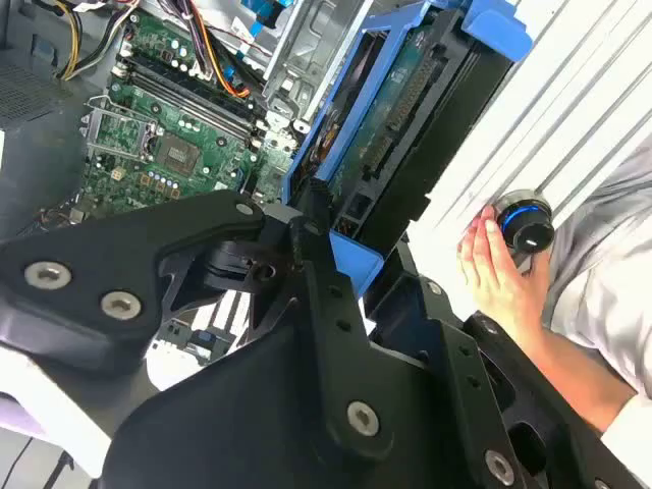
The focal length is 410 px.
The spot at (75, 186) — depth?
Options: 0.049 m | 0.105 m | 0.223 m | 0.474 m

0.474 m

what depth is the spot at (473, 359) at
Options: 0.181 m | 0.089 m

0.089 m

Could you estimate how far the spot at (320, 18) is from the camera?
Options: 0.175 m | 0.261 m

0.261 m

